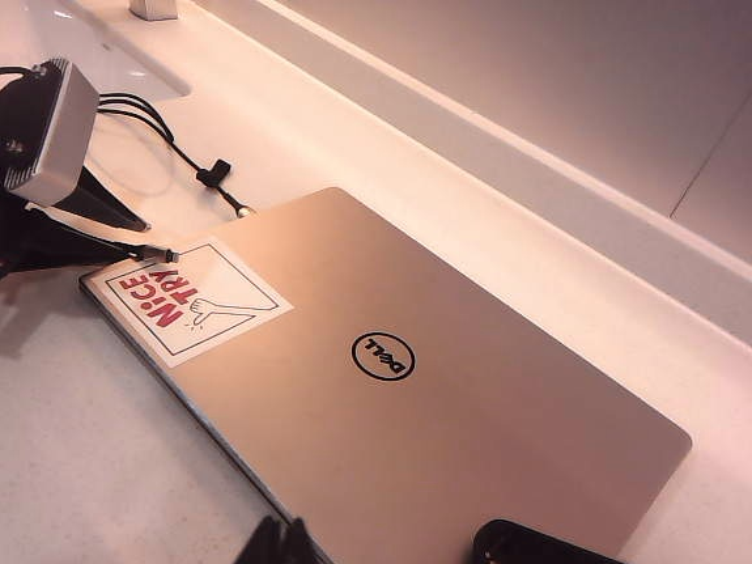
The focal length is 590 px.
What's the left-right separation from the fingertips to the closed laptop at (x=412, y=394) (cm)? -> Close to 4.6 centimetres right.
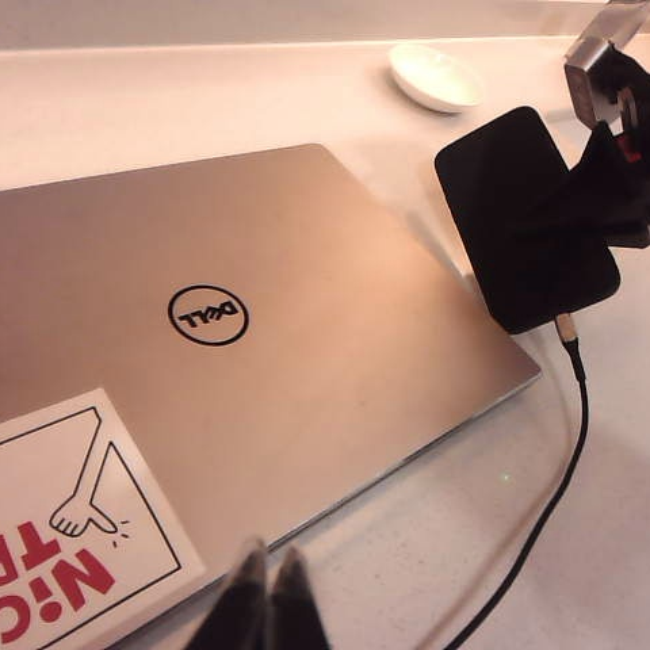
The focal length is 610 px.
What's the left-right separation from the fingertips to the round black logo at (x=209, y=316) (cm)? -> Close to 5.5 centimetres left.
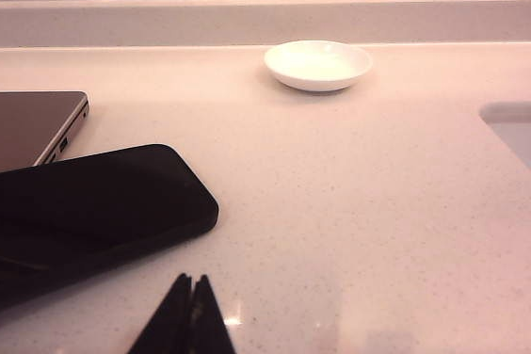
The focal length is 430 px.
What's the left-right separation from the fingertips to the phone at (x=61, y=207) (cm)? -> Close to 8.6 centimetres left.
